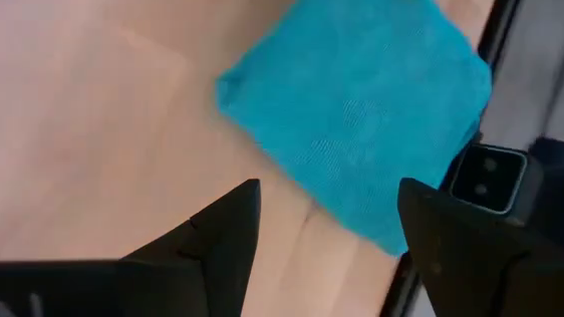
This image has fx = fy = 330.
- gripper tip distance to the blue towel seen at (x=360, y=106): 9.3 centimetres.
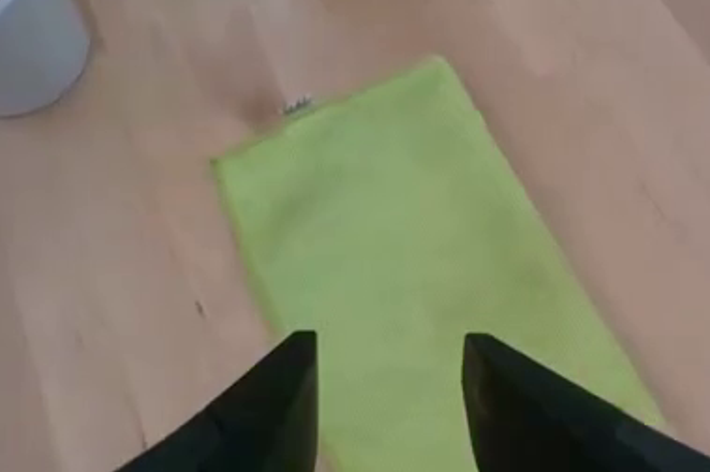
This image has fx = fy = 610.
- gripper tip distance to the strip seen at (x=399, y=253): 22.9 centimetres.
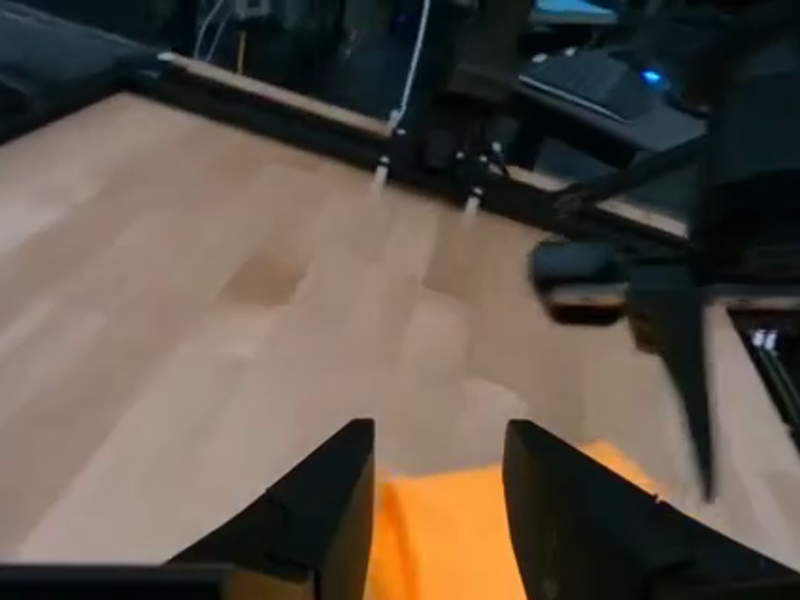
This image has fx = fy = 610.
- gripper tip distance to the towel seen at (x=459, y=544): 22.7 centimetres.
